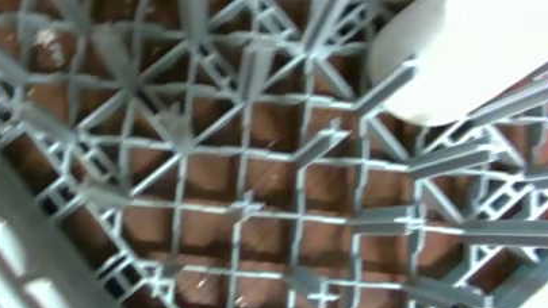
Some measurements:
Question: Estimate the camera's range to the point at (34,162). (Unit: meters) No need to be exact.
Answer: 0.27 m

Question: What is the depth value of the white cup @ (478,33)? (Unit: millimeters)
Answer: 210 mm

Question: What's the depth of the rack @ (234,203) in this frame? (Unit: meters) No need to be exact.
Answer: 0.28 m

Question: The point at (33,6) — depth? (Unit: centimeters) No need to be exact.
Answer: 28 cm

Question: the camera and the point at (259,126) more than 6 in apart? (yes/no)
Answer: yes

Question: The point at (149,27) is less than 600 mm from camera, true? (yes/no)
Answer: yes

